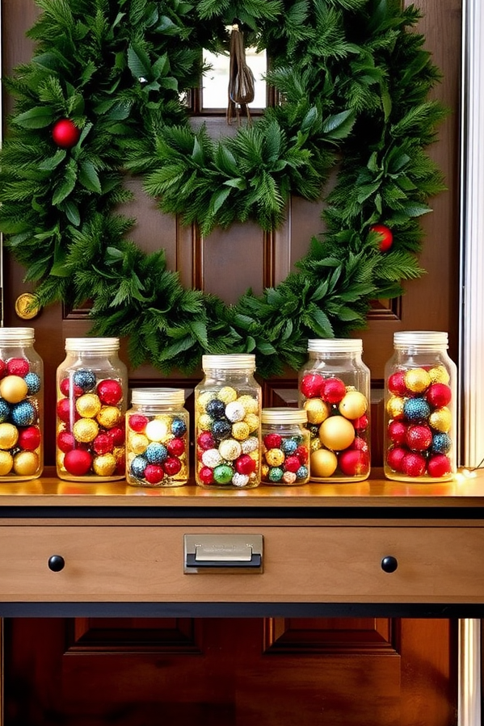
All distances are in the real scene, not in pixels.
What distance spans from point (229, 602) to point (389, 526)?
1.23ft

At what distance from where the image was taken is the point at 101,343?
8.51 feet

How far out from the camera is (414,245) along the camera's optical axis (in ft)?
9.51

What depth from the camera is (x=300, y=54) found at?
112 inches

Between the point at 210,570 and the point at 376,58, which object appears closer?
the point at 210,570

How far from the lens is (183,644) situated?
9.80 feet

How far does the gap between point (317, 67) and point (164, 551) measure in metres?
1.23

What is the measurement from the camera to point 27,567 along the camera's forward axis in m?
2.43

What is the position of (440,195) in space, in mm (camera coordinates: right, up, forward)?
(514, 432, 2996)

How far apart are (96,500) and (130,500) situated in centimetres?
7

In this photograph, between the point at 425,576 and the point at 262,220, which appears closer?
the point at 425,576

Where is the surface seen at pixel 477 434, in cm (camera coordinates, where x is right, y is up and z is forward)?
(60, -18, 292)

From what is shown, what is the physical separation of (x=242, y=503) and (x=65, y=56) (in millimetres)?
1186

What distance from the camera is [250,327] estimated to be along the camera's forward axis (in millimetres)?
2842

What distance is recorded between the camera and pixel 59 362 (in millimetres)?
2997

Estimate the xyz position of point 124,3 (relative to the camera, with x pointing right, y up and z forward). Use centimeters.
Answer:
(-28, 86, 278)

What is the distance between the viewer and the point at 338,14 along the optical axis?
2774 millimetres

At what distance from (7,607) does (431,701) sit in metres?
1.21

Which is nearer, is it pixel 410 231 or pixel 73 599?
pixel 73 599

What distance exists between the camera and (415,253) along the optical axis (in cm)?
297

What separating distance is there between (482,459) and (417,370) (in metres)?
0.46
